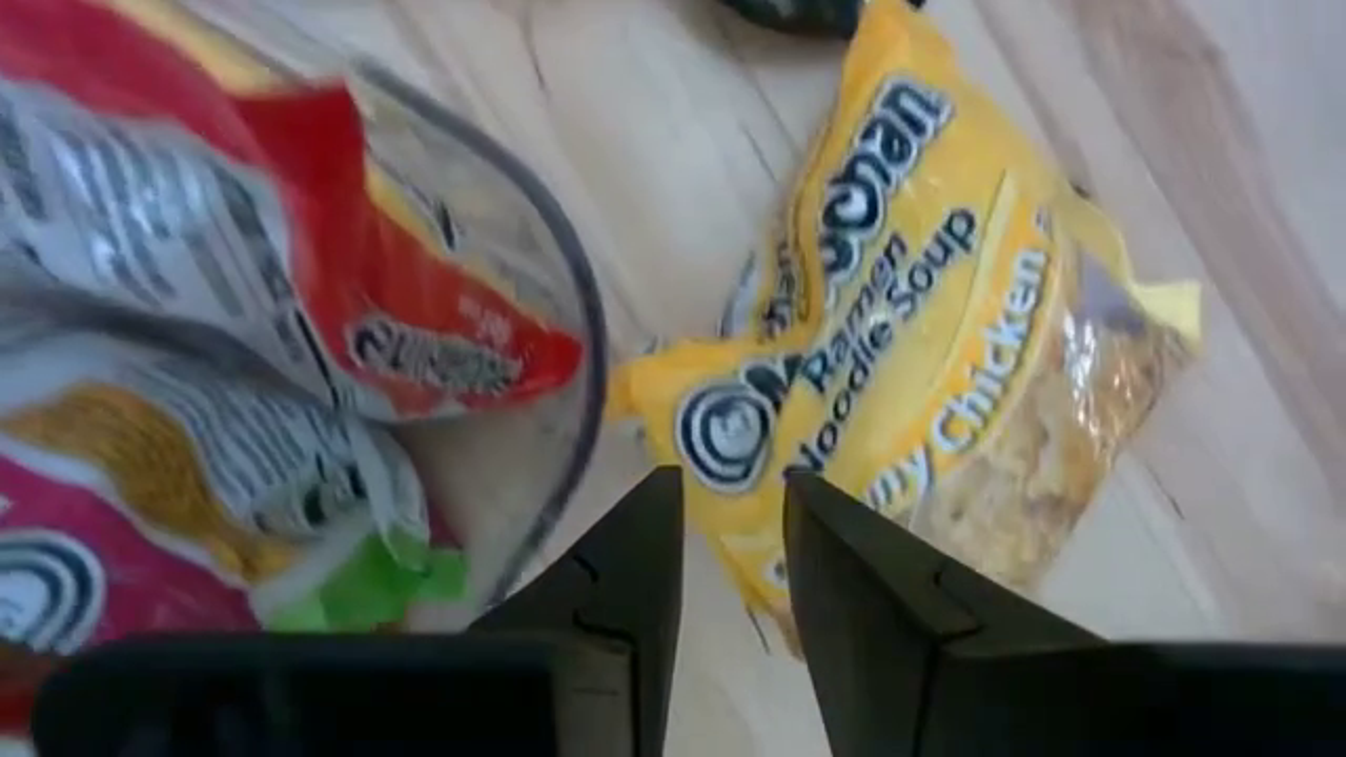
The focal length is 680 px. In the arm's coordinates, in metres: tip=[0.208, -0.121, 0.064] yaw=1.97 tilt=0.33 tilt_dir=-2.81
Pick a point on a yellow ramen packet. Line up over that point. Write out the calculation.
Yellow ramen packet: at (951, 387)
Going straight down, the gripper lands at: (727, 478)
Gap right in the picture ≈ 0.047 m
Gap up in the picture ≈ 0.017 m
Picture right, in the arm's axes = (cos(yaw), sin(yaw)) = (cos(1.97), sin(1.97)) = (-0.389, 0.921)
Picture up, in the arm's axes = (-sin(yaw), cos(yaw)) = (-0.921, -0.389)
Move = gap right × picture right + gap up × picture up = 0.047 × (-0.389, 0.921) + 0.017 × (-0.921, -0.389) = (-0.034, 0.037) m
Target = tip + move = (0.208, -0.121) + (-0.034, 0.037) = (0.174, -0.084) m
Distance to move = √((-0.034)² + 0.037²) = 0.050 m
Lined up before the move (within 0.02 m)? 0.050 ≥ 0.02, so no
